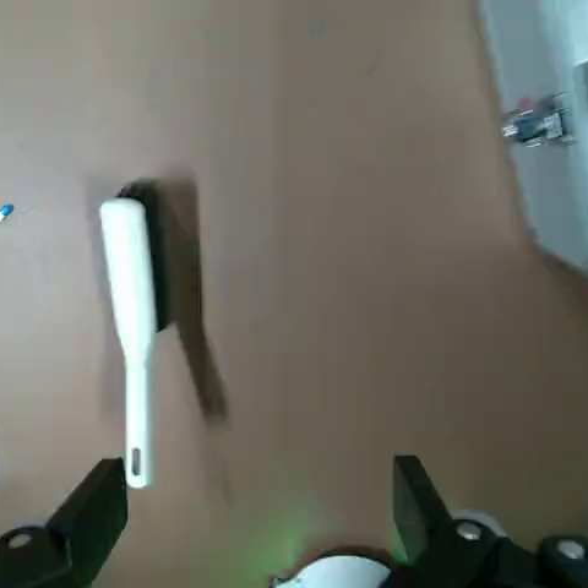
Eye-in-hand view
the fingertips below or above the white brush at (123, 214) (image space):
Below.
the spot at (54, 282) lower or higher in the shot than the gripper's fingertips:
Higher.
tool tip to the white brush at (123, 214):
31.7 centimeters.
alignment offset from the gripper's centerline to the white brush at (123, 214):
13.7 centimeters left / 9.5 centimeters up.
